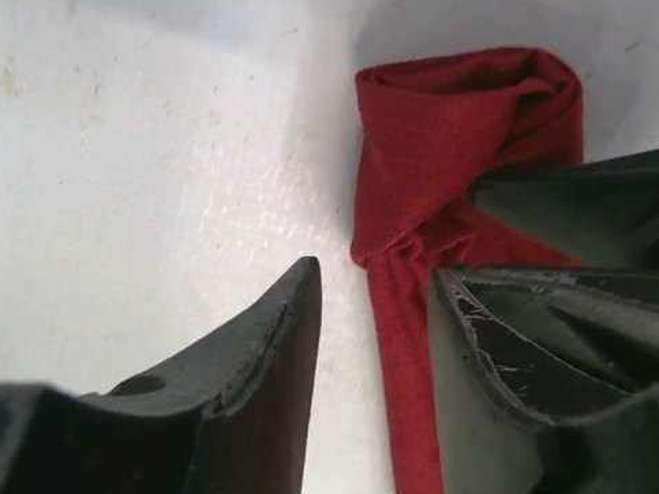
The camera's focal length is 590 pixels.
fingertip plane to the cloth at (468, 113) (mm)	51
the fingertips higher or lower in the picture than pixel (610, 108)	lower
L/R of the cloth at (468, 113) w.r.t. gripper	right
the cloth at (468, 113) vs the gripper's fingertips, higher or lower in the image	higher
